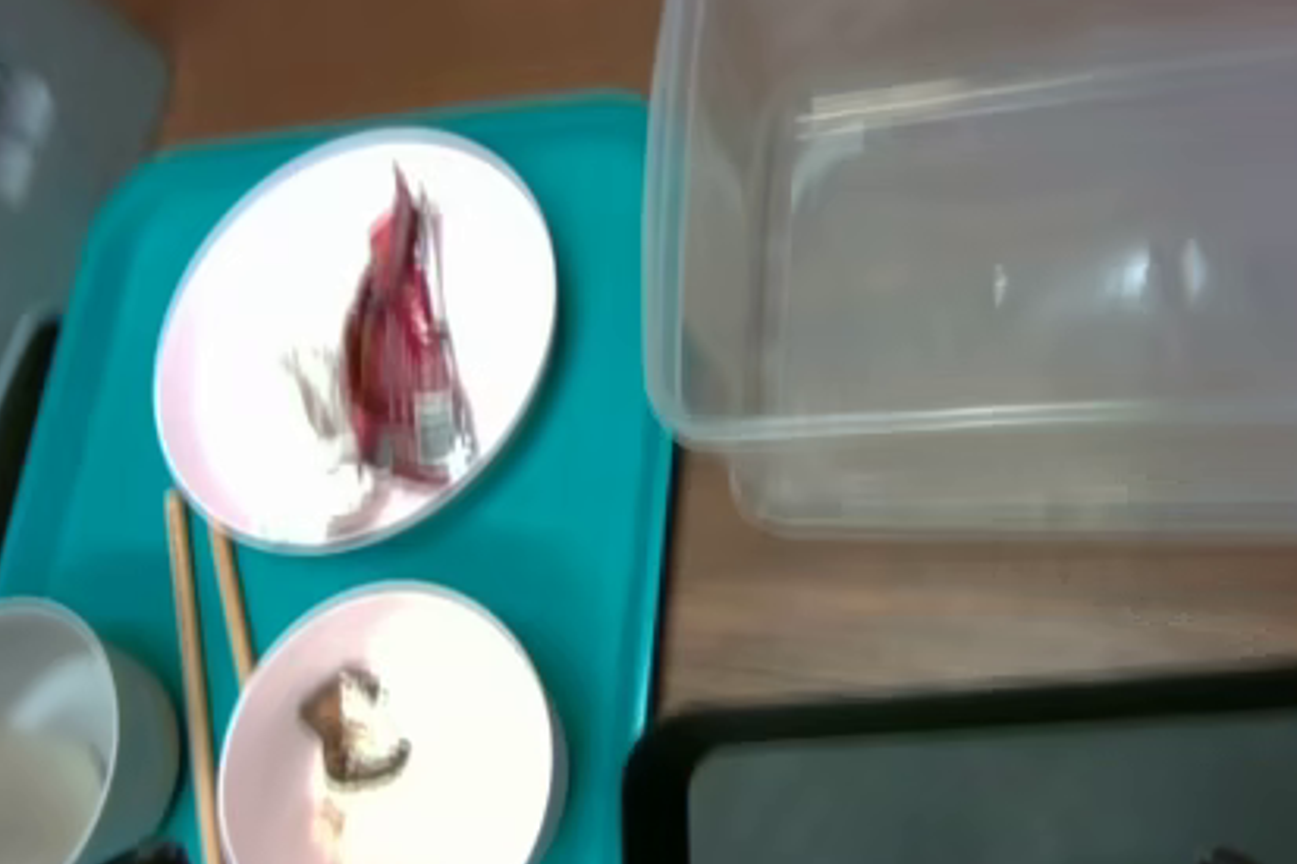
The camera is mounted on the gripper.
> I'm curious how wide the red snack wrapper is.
40 millimetres
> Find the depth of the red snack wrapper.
402 millimetres
